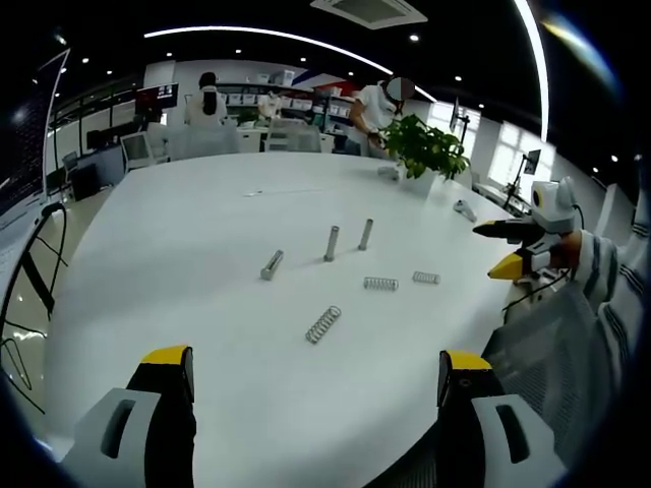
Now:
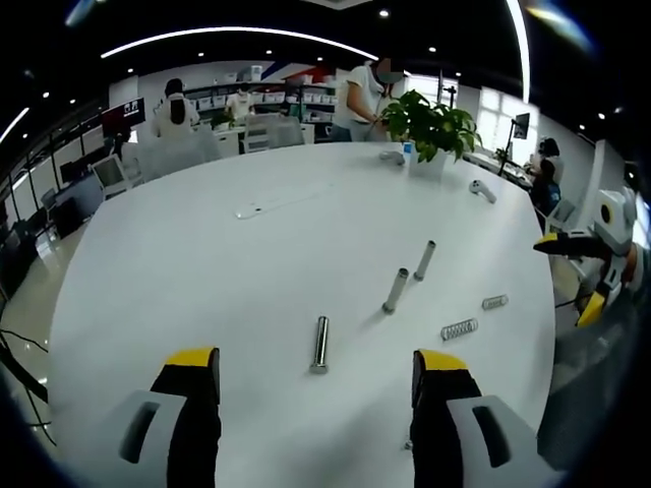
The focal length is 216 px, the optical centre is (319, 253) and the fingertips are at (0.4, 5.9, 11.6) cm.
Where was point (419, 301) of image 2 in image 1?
[355, 261]
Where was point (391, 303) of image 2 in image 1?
[329, 253]
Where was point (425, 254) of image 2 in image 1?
[365, 229]
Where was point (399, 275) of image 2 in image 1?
[333, 230]
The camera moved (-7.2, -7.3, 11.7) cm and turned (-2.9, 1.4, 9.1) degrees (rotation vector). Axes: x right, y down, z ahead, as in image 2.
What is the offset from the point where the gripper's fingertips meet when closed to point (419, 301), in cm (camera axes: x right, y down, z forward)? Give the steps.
Same point in image 1: (355, 261)
Lens distortion: too large to triangulate
Depth ≈ 24.2 cm
Right of the camera ≈ 12.3 cm
Down from the camera ≈ 5.9 cm
Offset = (right, down, depth) - fingertips = (12.3, 5.9, 24.2) - (0.4, 5.9, 11.6) = (11.9, 0.0, 12.6) cm
Between the fingers? no
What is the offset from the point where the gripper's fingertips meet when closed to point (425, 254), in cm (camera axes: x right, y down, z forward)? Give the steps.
Same point in image 1: (365, 229)
Lens distortion: too large to triangulate
Depth ≈ 25.0 cm
Right of the camera ≈ 13.4 cm
Down from the camera ≈ 0.1 cm
Offset = (right, down, depth) - fingertips = (13.4, 0.1, 25.0) - (0.4, 5.9, 11.6) = (13.0, -5.8, 13.4) cm
Between the fingers? no
